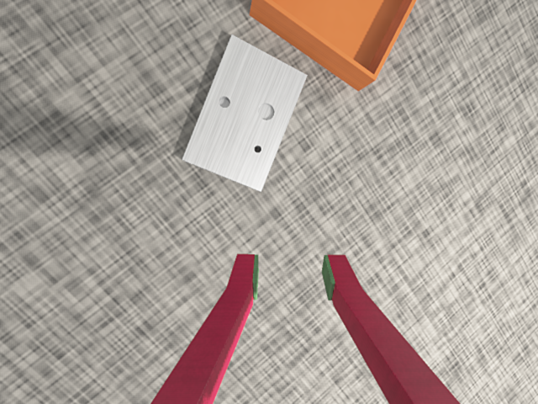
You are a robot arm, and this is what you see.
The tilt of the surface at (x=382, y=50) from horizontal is 89 degrees.
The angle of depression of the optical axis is 78 degrees.
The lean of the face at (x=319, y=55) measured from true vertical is 0 degrees.
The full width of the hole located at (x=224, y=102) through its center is 1 cm.
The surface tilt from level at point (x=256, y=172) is 0 degrees.
